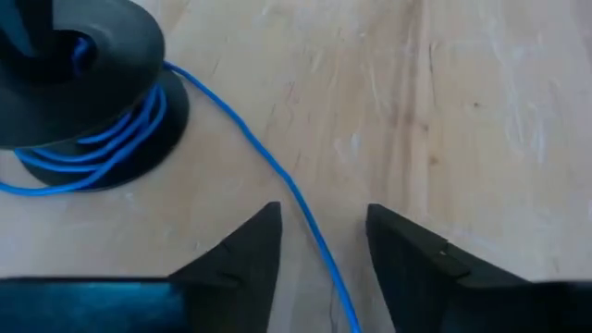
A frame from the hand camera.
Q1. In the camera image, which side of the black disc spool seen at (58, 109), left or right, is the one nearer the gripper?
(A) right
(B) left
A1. (A) right

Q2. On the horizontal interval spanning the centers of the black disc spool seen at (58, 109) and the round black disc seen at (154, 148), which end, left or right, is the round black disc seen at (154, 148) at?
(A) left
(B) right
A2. (B) right

